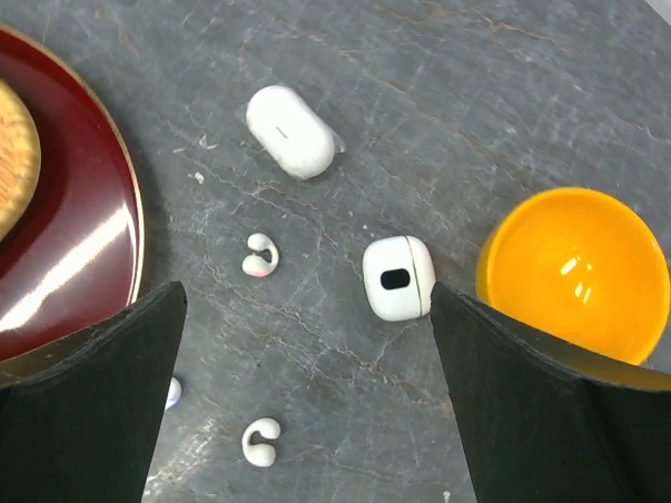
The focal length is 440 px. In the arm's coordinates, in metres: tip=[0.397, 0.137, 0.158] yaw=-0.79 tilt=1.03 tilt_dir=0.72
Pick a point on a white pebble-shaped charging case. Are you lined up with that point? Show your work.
White pebble-shaped charging case: at (282, 121)
Where the gripper would land, going straight down: (288, 303)
Error right in the image ~ -0.005 m
Error up in the image ~ 0.115 m
Image right, in the arm's axes = (cos(yaw), sin(yaw)) = (cos(-0.79), sin(-0.79)) = (0.704, -0.710)
Image up, in the arm's axes = (-sin(yaw), cos(yaw)) = (0.710, 0.704)
Move = error right * image right + error up * image up = -0.005 * (0.704, -0.710) + 0.115 * (0.710, 0.704) = (0.078, 0.085) m
Goal = tip + move = (0.397, 0.137) + (0.078, 0.085) = (0.475, 0.222) m
Length of the move = sqrt(0.078**2 + 0.085**2) = 0.115 m
Lined up (within 0.02 m)? 0.115 >= 0.02, so no
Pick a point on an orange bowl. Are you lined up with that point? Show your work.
Orange bowl: at (573, 264)
Where the gripper would land, going straight down: (288, 303)
Error right in the image ~ 0.183 m
Error up in the image ~ 0.023 m
Image right, in the arm's axes = (cos(yaw), sin(yaw)) = (cos(-0.79), sin(-0.79)) = (0.704, -0.710)
Image up, in the arm's axes = (-sin(yaw), cos(yaw)) = (0.710, 0.704)
Move = error right * image right + error up * image up = 0.183 * (0.704, -0.710) + 0.023 * (0.710, 0.704) = (0.145, -0.114) m
Goal = tip + move = (0.397, 0.137) + (0.145, -0.114) = (0.542, 0.023) m
Length of the move = sqrt(0.145**2 + (-0.114)**2) = 0.184 m
Lined up (within 0.02 m)? 0.184 >= 0.02, so no
